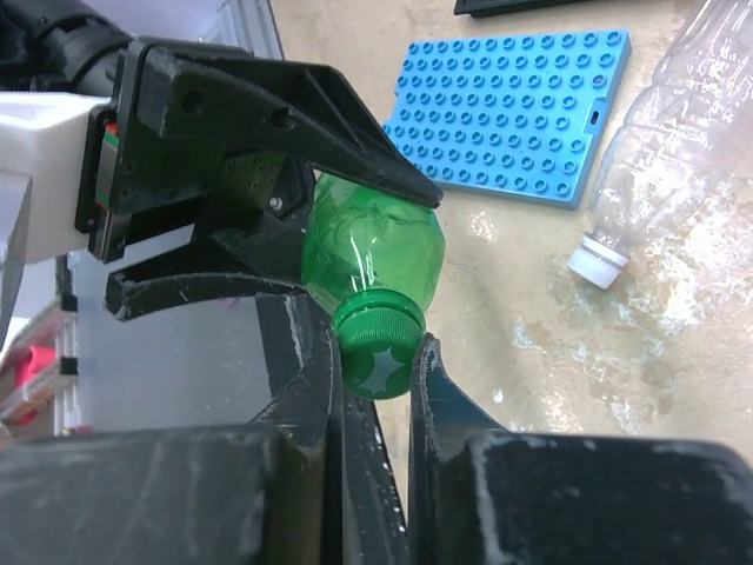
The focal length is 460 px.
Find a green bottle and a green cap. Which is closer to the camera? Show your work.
Green bottle: pixel (374, 244), depth ≈ 17.5 cm
Green cap: pixel (380, 326), depth ≈ 14.0 cm
Depths: 14.0 < 17.5
Closer: green cap
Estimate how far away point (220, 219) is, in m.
0.22
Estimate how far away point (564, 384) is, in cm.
31.4
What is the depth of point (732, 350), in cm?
26.5
